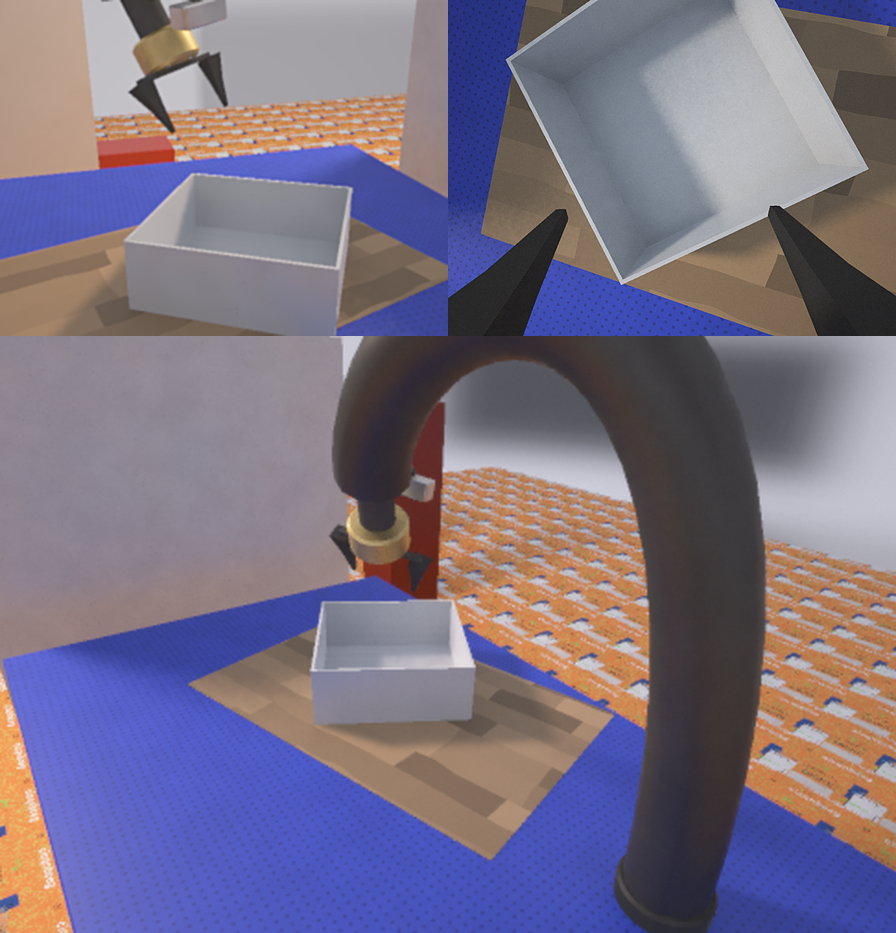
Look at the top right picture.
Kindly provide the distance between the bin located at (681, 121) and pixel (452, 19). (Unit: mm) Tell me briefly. About 316 millimetres.
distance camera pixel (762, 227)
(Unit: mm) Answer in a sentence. Its depth is about 279 millimetres.
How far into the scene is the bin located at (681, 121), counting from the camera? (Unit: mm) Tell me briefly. Roughly 284 millimetres from the viewpoint.
